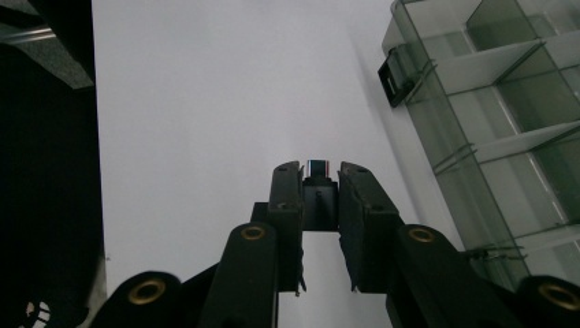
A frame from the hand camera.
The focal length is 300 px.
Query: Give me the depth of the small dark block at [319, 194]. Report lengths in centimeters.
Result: 8.8
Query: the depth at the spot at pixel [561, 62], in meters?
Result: 0.188
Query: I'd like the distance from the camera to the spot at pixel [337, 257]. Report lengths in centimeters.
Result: 16.4
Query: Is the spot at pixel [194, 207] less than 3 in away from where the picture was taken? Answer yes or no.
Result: no
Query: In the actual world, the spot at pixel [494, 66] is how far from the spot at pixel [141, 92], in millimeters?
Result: 219
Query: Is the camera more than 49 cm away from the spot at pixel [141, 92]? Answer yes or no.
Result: no
